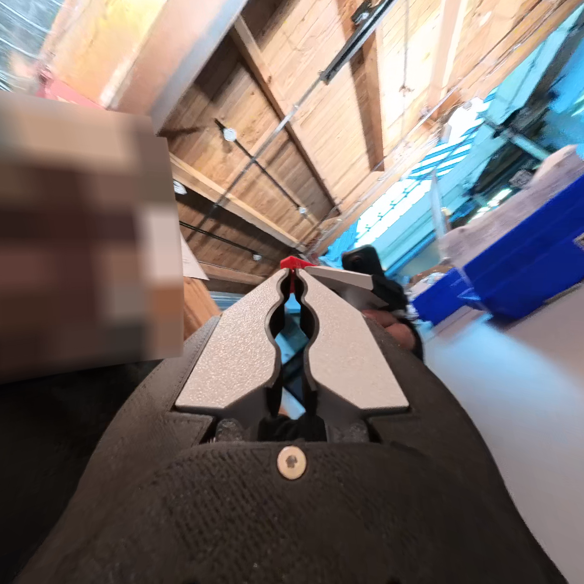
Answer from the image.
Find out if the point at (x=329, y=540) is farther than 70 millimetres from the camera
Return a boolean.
False

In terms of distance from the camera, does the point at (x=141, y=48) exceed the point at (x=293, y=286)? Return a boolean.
True

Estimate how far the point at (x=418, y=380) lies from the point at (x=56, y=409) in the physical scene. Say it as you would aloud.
Three hundred forty-eight millimetres

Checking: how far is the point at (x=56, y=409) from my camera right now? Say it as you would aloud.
Two hundred fifty-three millimetres

